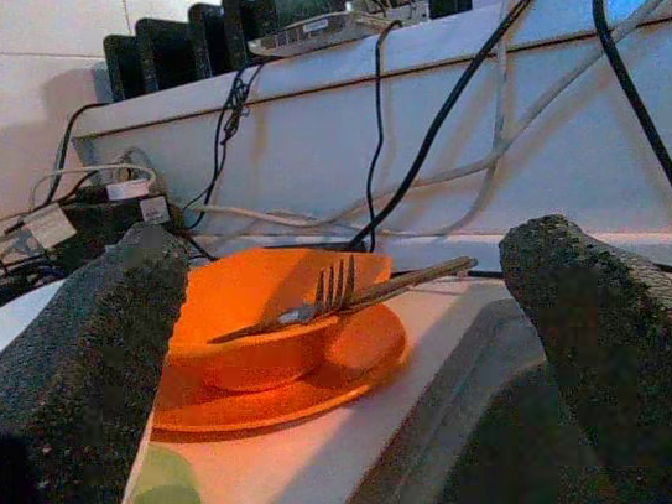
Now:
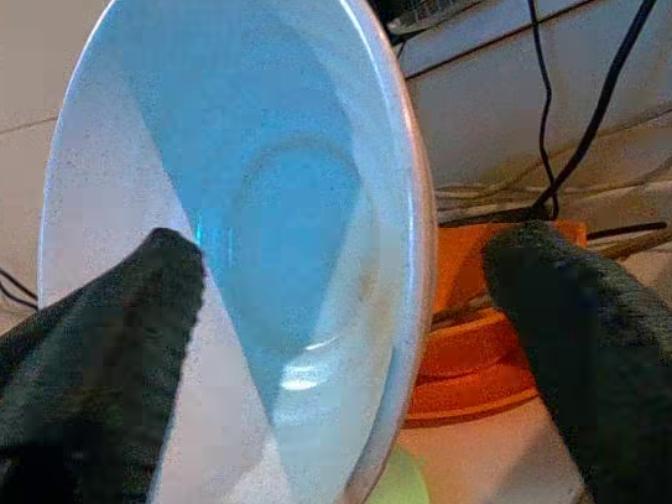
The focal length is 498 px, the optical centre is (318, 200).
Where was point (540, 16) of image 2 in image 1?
[383, 71]
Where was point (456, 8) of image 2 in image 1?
[313, 44]
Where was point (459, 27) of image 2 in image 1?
[314, 63]
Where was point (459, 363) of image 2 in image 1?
[258, 378]
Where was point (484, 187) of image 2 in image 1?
[313, 218]
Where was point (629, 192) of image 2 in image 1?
[432, 241]
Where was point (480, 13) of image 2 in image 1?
[334, 55]
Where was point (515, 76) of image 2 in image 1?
[355, 119]
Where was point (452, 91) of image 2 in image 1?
[298, 121]
